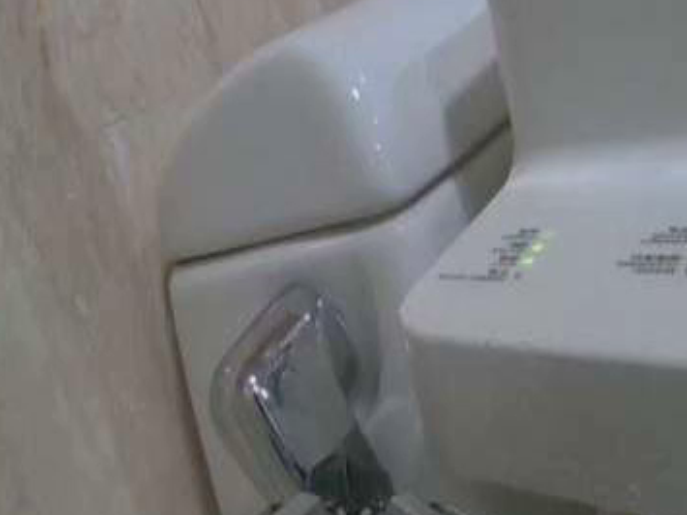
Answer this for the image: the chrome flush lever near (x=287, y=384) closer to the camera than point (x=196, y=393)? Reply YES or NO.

YES.

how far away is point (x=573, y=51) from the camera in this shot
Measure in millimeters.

228 mm.

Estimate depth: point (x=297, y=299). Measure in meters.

Around 0.282 m.

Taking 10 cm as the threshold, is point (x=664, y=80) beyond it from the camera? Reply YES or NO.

YES.

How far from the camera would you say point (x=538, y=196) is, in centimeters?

It's 23.3 cm away.

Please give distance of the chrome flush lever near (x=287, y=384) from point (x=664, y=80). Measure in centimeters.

It comes to 15.8 cm.

